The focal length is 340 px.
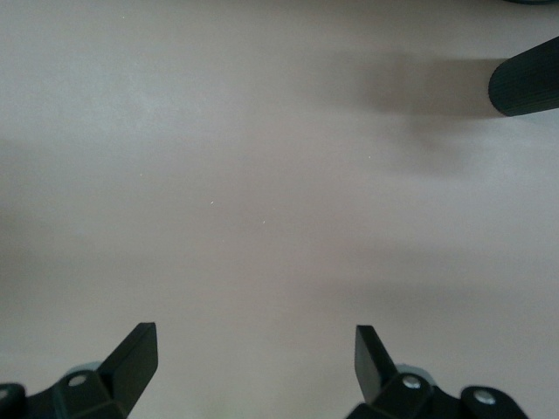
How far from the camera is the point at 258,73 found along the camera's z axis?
0.559 metres

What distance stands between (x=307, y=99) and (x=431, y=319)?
1.512ft

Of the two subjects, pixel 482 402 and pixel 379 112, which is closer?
pixel 482 402

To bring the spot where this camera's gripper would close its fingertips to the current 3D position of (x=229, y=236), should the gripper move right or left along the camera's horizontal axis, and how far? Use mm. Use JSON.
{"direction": "left", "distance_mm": 82}

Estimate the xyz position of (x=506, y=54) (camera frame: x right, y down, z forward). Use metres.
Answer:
(0.376, -0.262, 0.560)

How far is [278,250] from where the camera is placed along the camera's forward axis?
0.605 metres

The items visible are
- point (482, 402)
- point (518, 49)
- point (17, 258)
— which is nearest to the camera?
point (482, 402)

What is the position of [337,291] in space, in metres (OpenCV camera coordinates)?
(0.102, 0.149, 0.618)

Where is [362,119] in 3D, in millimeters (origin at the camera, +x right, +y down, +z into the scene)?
(136, -156, 573)

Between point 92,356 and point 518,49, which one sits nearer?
point 518,49

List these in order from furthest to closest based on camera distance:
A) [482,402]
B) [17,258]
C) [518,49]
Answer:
1. [17,258]
2. [518,49]
3. [482,402]

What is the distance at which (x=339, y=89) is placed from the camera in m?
0.565

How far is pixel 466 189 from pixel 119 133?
61.0 cm

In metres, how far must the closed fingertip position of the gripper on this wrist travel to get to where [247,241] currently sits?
0.441

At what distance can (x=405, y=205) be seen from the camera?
596 millimetres

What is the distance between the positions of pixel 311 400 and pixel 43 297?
21.17 inches

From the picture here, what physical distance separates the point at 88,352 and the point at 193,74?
54.3 centimetres

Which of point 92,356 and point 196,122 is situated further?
point 92,356

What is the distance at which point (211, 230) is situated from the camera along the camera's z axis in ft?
1.961

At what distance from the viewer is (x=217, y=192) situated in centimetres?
58.8

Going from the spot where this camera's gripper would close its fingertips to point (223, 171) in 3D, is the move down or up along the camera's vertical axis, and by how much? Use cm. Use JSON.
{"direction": "up", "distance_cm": 12.7}

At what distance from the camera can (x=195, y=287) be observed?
61.3 cm

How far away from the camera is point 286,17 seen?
1.792ft

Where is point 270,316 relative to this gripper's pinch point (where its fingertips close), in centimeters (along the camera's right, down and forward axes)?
(-1.0, 13.5, 46.0)

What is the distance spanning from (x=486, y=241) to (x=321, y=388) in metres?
0.413

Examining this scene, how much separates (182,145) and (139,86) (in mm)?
118

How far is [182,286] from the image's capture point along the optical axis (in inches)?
24.13
